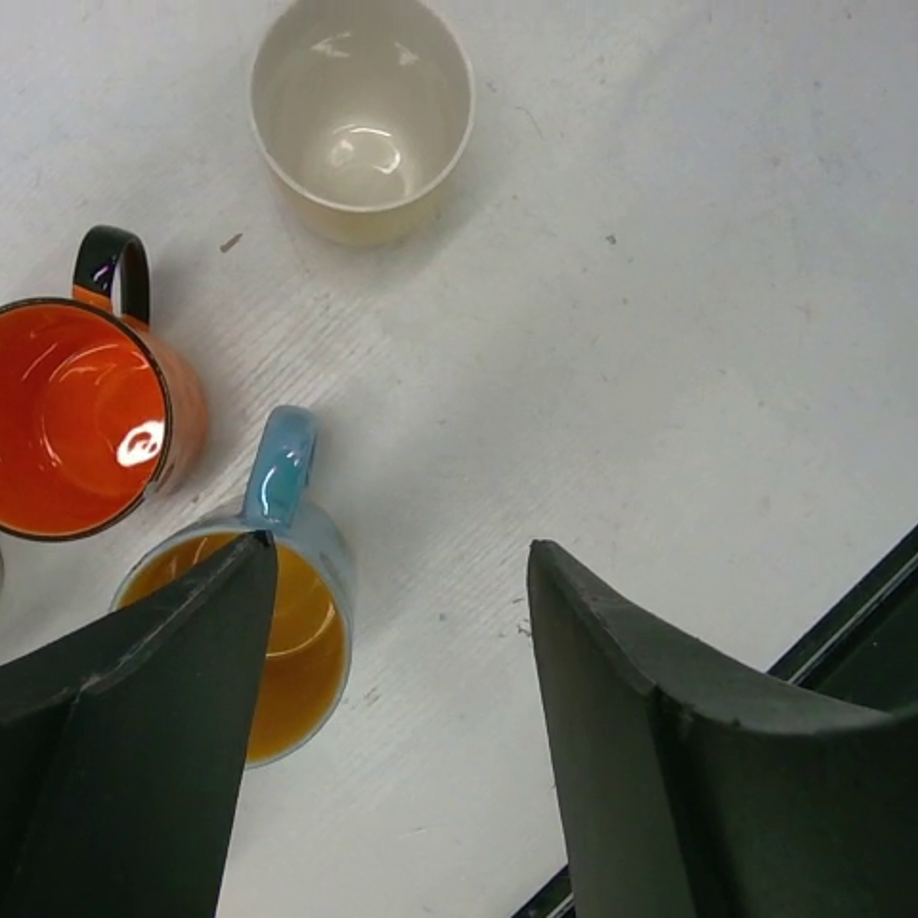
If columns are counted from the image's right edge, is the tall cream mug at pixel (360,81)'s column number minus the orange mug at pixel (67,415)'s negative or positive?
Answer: negative
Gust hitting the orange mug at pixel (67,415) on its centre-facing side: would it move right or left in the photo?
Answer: left
